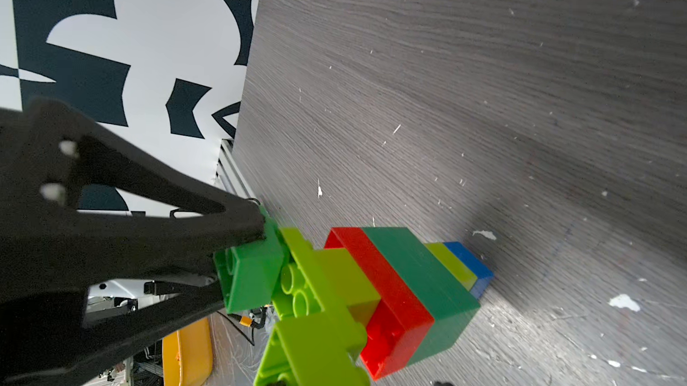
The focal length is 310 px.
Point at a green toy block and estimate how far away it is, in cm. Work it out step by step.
Position in the image: (352, 284)
Endpoints: (329, 249), (372, 315)
Apparent span = √((372 - 329)² + (315 - 249)²) = 79 px
Physical span ≈ 3.3 cm
Depth = focal length · physical span / apparent span = 310 · 3.3 / 79 = 12.9 cm
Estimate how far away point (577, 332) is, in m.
0.160
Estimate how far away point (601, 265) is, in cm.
15.3
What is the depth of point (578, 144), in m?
0.161
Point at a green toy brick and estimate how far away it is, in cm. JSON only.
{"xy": [248, 265], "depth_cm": 12.2}
